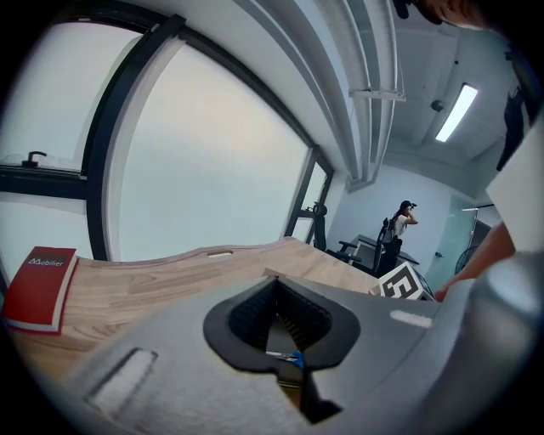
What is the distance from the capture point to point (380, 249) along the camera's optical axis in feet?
5.44

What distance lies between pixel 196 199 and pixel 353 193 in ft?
10.26

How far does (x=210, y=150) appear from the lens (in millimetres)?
679

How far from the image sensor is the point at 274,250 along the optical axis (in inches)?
28.50

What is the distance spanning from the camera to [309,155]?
143.8 cm

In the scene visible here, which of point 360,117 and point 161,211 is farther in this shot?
point 360,117

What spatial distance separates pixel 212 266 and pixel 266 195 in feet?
2.84

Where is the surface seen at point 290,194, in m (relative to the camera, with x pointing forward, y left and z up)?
(1.484, -0.199, 0.246)

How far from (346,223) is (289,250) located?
8.420ft

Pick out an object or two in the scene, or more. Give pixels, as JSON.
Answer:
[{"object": "person", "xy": [399, 223]}]

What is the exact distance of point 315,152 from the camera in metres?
1.44

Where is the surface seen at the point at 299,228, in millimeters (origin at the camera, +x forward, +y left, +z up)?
(1958, -409, -217)

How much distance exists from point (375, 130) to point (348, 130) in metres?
2.05

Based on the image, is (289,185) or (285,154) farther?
(289,185)

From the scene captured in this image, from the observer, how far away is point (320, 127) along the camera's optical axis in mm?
1030

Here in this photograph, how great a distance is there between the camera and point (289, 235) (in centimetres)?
161.6

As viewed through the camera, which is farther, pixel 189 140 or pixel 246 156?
pixel 246 156

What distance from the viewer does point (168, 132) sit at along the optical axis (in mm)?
473
